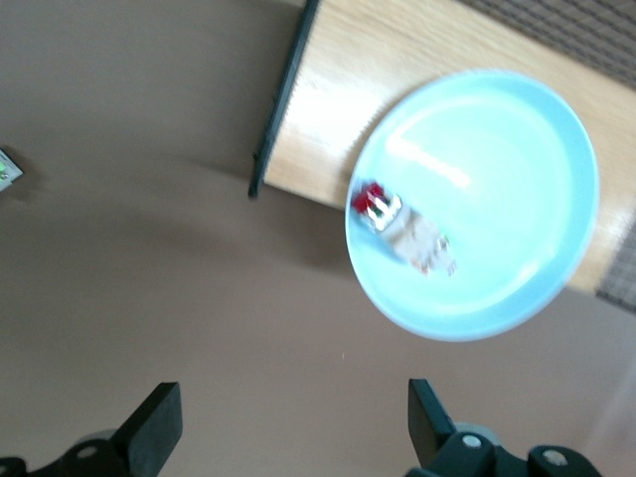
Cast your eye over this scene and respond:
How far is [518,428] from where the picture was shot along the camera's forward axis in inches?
22.34

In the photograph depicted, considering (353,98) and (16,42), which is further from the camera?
(16,42)

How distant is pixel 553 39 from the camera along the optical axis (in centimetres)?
27.6

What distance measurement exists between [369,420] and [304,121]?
0.43m

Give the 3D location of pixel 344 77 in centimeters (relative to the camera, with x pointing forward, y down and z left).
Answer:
(24.6, -10.6, -1.5)

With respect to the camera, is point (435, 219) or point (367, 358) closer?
point (435, 219)

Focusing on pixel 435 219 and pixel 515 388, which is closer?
pixel 435 219

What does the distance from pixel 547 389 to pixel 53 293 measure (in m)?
0.65

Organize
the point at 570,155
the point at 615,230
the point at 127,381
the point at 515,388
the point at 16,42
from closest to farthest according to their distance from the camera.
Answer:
the point at 570,155 → the point at 615,230 → the point at 16,42 → the point at 127,381 → the point at 515,388

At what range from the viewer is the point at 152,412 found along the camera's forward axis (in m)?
0.12

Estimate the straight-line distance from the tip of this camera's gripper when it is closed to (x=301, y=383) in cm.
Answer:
34.6

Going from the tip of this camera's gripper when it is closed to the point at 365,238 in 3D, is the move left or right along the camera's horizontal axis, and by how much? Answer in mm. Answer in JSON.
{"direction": "right", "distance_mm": 40}

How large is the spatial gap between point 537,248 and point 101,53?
42.1 centimetres

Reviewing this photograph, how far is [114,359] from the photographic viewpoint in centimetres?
44.4

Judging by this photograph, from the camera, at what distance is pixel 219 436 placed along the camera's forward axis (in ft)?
1.62

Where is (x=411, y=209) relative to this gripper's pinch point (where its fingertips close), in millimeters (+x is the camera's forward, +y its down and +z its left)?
(87, -84, -70)

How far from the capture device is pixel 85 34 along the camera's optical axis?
1.161 feet

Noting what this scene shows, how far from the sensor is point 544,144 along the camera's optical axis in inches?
10.73

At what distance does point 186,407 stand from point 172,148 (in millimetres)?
313

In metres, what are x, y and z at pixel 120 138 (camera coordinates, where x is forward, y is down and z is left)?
(0.382, -0.104, 0.200)

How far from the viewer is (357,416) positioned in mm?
518

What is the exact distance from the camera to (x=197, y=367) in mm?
462

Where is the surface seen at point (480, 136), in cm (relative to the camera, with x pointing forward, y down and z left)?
(26.6, -7.4, -11.1)

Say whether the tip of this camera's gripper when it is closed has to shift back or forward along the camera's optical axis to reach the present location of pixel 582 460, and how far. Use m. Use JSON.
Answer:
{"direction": "back", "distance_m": 0.070}

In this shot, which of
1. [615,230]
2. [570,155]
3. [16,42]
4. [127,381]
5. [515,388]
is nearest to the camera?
[570,155]

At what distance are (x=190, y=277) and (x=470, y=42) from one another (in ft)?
1.14

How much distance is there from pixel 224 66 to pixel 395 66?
7.97 inches
